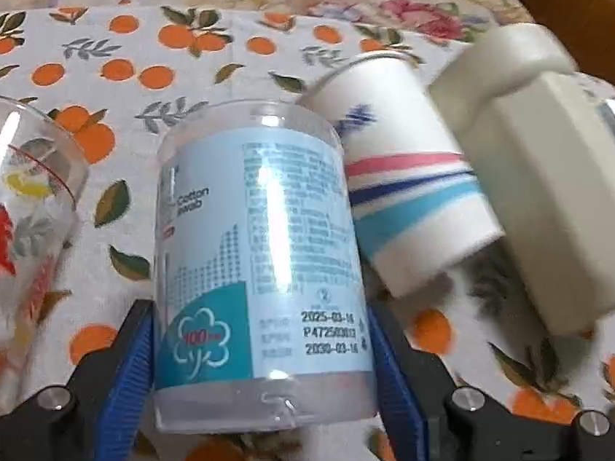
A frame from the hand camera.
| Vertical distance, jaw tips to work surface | 3.9 cm |
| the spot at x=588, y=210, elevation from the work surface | 6.4 cm |
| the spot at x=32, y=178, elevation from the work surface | 5.1 cm |
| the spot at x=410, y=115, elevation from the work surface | 6.0 cm |
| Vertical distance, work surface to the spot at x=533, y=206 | 4.8 cm |
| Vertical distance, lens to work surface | 16.3 cm |
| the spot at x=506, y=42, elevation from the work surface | 8.4 cm |
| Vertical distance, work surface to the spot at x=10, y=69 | 0.0 cm |
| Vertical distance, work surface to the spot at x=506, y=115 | 6.4 cm |
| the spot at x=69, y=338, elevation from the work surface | 0.0 cm |
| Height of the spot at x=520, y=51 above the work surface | 8.4 cm |
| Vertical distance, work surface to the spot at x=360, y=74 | 6.4 cm |
